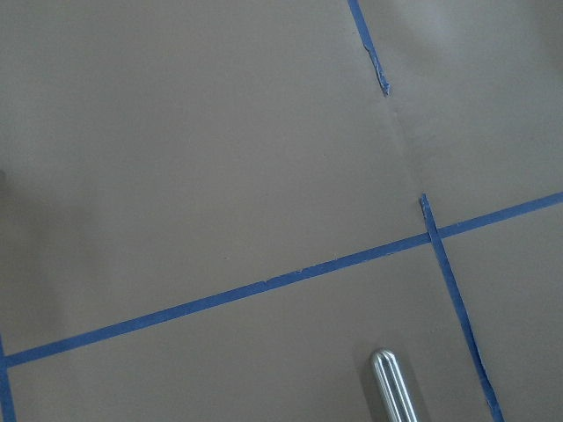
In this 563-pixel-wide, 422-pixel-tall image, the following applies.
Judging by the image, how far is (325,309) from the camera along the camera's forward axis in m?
0.372

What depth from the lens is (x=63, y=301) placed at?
357 millimetres

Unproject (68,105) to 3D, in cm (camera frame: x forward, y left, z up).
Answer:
(38.7, 20.3, 10.3)

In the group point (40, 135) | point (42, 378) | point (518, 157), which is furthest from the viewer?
point (518, 157)

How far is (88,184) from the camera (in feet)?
1.234

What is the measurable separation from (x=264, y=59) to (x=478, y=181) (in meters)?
0.244

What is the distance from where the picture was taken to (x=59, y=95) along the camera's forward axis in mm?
389

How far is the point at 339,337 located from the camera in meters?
0.368

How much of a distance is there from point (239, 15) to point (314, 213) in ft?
0.710

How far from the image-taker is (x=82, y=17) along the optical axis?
0.404 meters

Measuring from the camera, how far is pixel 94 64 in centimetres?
39.6

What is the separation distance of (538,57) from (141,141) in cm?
41.9

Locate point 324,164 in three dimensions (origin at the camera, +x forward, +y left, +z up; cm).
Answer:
(39.5, -4.1, 4.7)

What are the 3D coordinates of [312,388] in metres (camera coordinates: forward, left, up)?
(0.359, -0.027, -0.153)

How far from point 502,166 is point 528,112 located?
0.068 m

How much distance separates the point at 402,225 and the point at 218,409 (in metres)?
0.234

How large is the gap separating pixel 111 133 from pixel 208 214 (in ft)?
0.394

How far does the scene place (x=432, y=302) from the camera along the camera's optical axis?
1.243 feet

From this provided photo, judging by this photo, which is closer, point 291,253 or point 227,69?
point 291,253

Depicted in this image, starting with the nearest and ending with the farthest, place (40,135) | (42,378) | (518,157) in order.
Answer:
(42,378) → (40,135) → (518,157)

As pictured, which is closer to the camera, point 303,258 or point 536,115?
point 303,258

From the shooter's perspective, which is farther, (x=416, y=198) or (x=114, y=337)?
(x=416, y=198)

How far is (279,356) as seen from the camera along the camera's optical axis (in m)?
0.362
